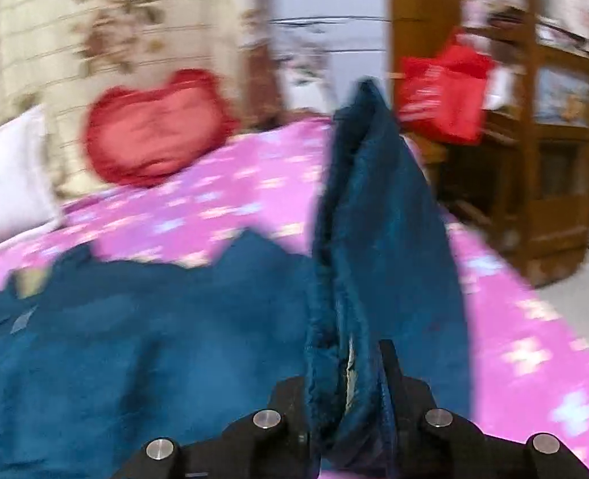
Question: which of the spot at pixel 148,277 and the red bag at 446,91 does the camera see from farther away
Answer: the red bag at 446,91

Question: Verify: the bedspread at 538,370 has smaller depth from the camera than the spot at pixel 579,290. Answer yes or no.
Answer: yes

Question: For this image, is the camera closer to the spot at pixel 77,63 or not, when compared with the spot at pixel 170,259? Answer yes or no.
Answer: no

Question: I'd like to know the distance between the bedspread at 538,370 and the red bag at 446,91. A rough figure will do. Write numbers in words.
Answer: thirty-three inches

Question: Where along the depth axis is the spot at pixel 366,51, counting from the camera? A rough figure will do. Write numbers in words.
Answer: forty-two inches

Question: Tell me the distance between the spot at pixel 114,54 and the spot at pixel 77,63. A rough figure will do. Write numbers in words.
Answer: five inches

